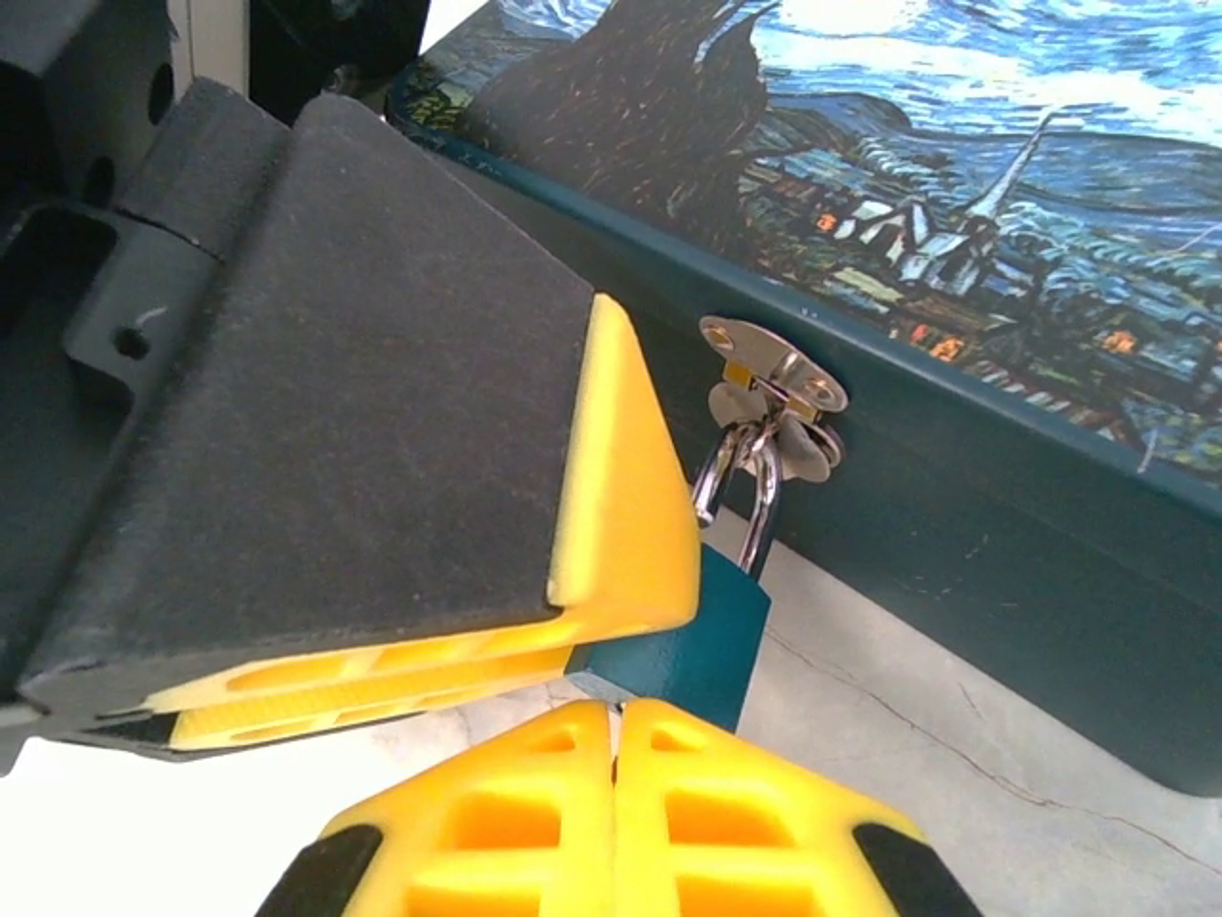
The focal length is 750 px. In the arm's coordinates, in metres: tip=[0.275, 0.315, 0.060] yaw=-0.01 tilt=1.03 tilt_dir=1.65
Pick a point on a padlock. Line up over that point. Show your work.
Padlock: pixel (697, 667)
Spot straight below the gripper: (614, 744)
Error right in the image ~ 0.011 m
Error up in the image ~ 0.010 m
Image right, in the arm's axes = (cos(yaw), sin(yaw)) = (cos(-0.01), sin(-0.01)) = (1.000, -0.010)
Image up, in the arm's axes = (-sin(yaw), cos(yaw)) = (0.010, 1.000)
Move = error right * image right + error up * image up = 0.011 * (1.000, -0.010) + 0.010 * (0.010, 1.000) = (0.011, 0.010) m
Goal = tip + move = (0.275, 0.315) + (0.011, 0.010) = (0.286, 0.325) m
Length of the move = sqrt(0.011**2 + 0.010**2) = 0.015 m
Already lined up (within 0.02 m)? 0.015 < 0.02, so yes
